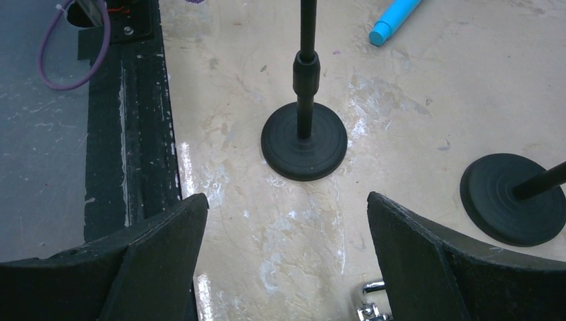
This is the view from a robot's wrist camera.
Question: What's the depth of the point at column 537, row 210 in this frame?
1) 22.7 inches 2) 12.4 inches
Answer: 2) 12.4 inches

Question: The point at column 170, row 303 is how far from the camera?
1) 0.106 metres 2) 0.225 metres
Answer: 1) 0.106 metres

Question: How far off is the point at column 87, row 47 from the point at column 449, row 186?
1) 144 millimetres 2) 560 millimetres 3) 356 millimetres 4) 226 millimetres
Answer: 2) 560 millimetres

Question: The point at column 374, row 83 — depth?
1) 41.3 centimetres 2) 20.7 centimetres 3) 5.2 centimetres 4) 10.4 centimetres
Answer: 1) 41.3 centimetres

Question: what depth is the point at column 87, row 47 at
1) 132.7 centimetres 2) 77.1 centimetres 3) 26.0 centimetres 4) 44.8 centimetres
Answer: 4) 44.8 centimetres

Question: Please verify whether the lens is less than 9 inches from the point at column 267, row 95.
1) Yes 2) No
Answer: 2) No

